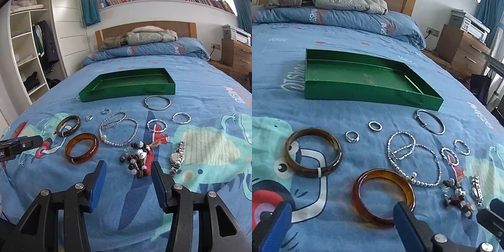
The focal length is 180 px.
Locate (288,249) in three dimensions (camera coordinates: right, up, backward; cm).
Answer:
(-7.8, -11.1, -11.4)

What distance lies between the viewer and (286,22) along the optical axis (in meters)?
1.02

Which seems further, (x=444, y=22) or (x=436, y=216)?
(x=444, y=22)

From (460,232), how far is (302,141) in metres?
0.24

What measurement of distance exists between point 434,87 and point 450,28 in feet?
5.47

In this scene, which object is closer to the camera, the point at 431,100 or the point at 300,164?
the point at 300,164

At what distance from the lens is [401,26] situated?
129.0 centimetres

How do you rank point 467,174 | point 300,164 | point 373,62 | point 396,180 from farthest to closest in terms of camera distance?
1. point 373,62
2. point 467,174
3. point 396,180
4. point 300,164

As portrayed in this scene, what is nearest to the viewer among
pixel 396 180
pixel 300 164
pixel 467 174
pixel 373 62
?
pixel 300 164

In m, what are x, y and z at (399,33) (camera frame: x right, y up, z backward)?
(0.208, 0.777, -1.315)

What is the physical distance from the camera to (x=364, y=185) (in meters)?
0.20

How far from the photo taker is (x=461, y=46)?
1597 millimetres

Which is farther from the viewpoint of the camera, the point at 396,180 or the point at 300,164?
the point at 396,180

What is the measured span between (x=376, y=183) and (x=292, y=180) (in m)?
0.10

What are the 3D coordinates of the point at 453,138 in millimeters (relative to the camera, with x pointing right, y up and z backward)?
(157, -20, -339)

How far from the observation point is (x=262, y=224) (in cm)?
6.7

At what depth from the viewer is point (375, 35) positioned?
45.60 inches

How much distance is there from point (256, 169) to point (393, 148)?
7.40 inches

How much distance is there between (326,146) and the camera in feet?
0.73

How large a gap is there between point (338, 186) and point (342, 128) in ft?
0.31

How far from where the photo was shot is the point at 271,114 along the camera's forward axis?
23.1 centimetres

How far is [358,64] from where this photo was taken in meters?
0.49

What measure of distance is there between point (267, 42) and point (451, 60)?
68.78 inches
